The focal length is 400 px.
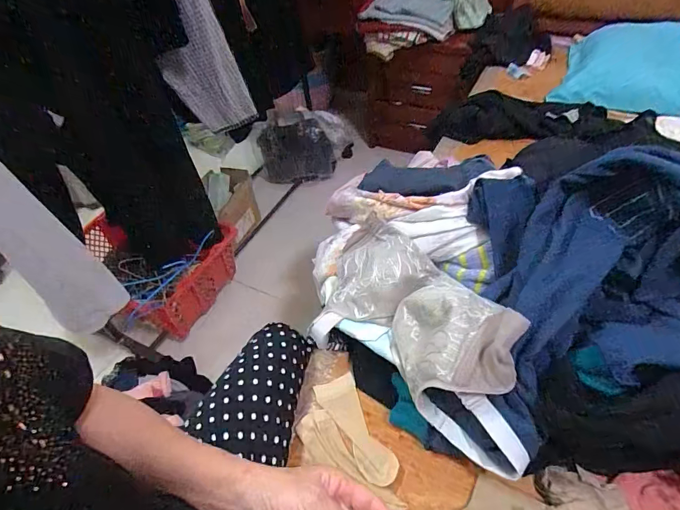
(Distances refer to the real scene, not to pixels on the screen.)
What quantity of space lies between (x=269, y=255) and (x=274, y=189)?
39.6 centimetres

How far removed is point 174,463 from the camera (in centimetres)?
36.1

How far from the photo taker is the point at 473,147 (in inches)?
40.40

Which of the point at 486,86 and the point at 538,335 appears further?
the point at 486,86

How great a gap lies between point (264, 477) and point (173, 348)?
0.942 metres

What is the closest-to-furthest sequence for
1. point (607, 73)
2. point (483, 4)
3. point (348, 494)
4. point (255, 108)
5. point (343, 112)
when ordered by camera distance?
1. point (348, 494)
2. point (255, 108)
3. point (607, 73)
4. point (483, 4)
5. point (343, 112)

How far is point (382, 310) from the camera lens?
0.606m

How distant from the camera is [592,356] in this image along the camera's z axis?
47.6 cm

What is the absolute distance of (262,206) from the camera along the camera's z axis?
67.11 inches

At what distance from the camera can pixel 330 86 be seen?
1.689 metres

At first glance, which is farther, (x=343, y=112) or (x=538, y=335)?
(x=343, y=112)

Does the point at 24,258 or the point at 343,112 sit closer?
the point at 24,258

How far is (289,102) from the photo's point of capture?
1549 mm

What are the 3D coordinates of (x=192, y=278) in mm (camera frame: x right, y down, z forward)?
(-405, 64, 1074)

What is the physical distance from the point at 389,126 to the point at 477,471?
1520mm

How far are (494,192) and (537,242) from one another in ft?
0.310

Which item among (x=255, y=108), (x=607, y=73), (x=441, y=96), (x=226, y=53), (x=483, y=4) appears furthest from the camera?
(x=441, y=96)

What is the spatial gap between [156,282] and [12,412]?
0.830 m

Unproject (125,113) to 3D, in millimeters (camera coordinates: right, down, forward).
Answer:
(-438, -288, 796)

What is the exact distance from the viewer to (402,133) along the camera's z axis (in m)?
1.770

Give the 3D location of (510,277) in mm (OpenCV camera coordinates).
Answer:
(226, 30, 537)

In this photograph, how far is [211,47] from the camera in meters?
0.878

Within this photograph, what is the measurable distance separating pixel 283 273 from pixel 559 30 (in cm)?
134.5
